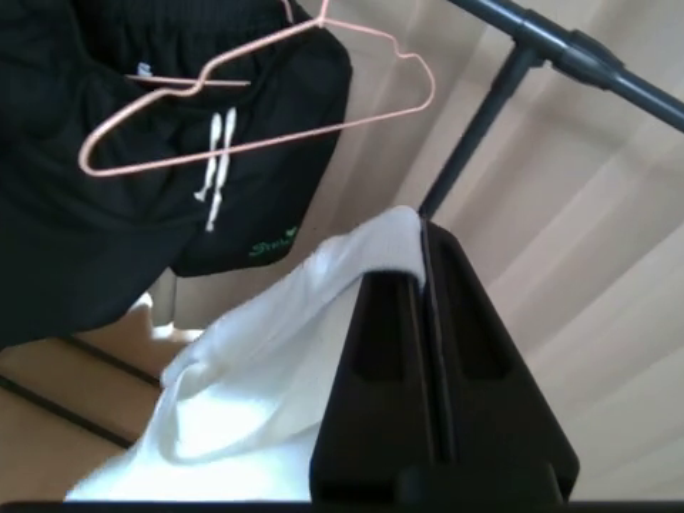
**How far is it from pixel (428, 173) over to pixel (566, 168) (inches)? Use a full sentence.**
Measured in 3D, the distance from pixel (428, 173) to pixel (566, 168) is 8.5 inches.

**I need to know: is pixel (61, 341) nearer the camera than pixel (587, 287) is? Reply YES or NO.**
NO

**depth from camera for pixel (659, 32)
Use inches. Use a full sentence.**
From the look of it, pixel (659, 32) is 20.6 inches from the camera.

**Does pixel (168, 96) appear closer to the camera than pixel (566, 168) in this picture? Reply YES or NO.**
YES

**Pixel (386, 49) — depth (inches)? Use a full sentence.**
The distance between the camera and pixel (386, 49) comes out to 26.7 inches.

